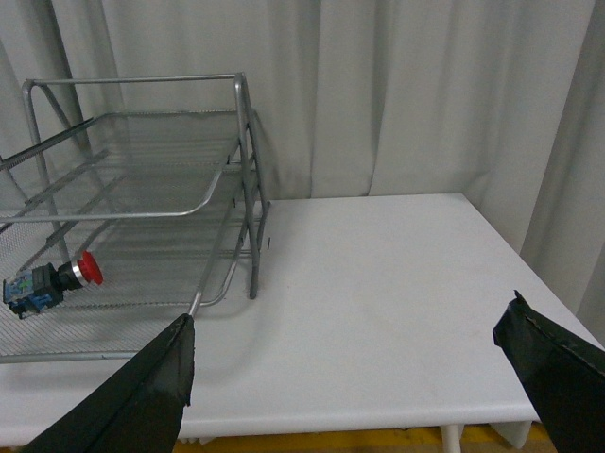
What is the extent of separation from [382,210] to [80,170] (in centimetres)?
50.0

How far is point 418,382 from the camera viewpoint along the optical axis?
38.6 centimetres

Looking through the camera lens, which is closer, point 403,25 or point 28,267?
point 28,267

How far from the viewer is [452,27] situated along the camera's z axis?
1.918ft

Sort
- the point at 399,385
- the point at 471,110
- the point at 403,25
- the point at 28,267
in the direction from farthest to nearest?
the point at 471,110
the point at 403,25
the point at 28,267
the point at 399,385

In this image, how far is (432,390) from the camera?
37.8 centimetres

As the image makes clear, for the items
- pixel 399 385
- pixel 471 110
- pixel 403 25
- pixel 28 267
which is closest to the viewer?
pixel 399 385

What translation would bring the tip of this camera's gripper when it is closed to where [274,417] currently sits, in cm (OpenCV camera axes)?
(-3.5, 15.7, 26.0)

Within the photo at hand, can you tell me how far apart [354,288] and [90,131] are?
1.702 feet

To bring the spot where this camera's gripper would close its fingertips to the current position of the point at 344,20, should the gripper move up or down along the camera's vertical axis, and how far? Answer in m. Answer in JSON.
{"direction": "up", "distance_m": 0.344}

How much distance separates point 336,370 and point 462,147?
1.622ft

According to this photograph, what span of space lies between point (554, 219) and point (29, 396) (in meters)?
0.876

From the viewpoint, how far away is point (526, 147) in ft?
2.073

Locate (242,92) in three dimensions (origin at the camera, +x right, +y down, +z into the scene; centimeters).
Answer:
(-7.9, -18.1, 49.1)

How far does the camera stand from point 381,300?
49.8 cm

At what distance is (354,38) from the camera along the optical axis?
586 mm

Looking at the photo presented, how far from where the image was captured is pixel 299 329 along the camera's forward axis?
458 millimetres

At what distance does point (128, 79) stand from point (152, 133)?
99 mm

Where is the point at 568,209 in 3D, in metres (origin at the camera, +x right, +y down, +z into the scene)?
(0.499, -0.040, 0.701)

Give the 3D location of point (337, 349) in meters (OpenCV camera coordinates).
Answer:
(0.040, 0.135, 0.428)

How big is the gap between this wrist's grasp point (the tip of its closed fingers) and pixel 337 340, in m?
0.358

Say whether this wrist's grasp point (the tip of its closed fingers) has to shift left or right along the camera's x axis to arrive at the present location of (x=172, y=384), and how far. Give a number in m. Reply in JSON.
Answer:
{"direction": "left", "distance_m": 0.037}

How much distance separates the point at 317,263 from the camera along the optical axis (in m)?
0.573

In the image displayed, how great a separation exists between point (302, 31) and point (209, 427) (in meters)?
0.557

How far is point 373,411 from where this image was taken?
36.2cm

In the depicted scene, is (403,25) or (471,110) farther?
(471,110)

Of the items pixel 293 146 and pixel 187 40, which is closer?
pixel 187 40
